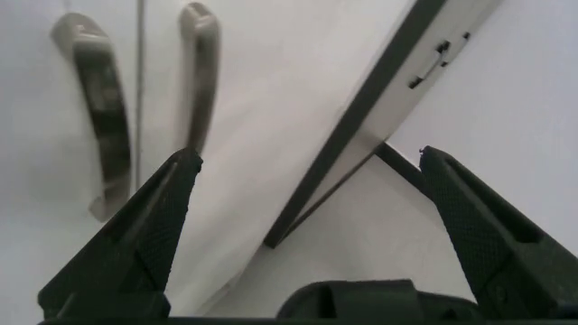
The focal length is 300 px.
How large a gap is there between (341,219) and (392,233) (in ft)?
0.675

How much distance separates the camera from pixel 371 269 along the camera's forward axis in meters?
0.915

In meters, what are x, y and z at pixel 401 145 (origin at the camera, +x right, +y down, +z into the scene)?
(0.440, -0.079, 1.122)

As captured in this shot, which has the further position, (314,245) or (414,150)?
(414,150)

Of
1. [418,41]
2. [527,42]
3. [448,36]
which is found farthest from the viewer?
[527,42]

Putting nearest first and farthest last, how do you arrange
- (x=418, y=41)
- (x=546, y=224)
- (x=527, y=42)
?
(x=418, y=41) → (x=527, y=42) → (x=546, y=224)

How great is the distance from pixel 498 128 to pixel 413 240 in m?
0.462

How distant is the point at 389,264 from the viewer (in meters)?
0.952

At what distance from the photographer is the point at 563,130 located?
80.7 cm

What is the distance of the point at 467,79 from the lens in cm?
88.2

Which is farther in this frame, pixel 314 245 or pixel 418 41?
pixel 314 245

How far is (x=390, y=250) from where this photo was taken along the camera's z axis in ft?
3.243

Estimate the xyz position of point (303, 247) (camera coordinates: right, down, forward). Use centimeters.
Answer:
(5.1, 24.0, 86.7)

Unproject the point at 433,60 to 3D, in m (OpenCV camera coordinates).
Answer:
(0.313, -0.226, 0.618)

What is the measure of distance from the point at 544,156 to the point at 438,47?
0.602 m

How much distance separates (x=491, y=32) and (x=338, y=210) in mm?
680

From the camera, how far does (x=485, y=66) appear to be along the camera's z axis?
838 mm

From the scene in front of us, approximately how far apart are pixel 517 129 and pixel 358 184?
0.521 m

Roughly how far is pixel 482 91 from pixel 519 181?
0.328 meters

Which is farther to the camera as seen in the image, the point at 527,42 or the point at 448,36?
the point at 527,42

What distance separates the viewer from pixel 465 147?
984 mm

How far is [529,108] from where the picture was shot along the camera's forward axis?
32.55 inches

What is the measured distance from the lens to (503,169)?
0.947m
